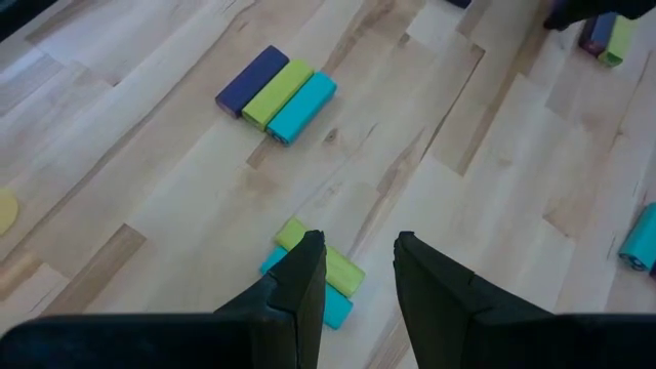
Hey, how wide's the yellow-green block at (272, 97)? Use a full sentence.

The yellow-green block at (272, 97) measures 2.4cm across.

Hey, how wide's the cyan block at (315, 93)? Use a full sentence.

The cyan block at (315, 93) measures 2.6cm across.

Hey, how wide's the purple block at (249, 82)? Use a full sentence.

The purple block at (249, 82) measures 2.4cm across.

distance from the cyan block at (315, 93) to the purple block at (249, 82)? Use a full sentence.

In the real scene, the cyan block at (315, 93) and the purple block at (249, 82) are separated by 6.0cm, point to point.

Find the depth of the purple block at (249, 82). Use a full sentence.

From the viewpoint of this photo, the purple block at (249, 82) is 29.7cm away.

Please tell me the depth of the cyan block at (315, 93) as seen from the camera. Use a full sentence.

From the viewpoint of this photo, the cyan block at (315, 93) is 30.4cm away.

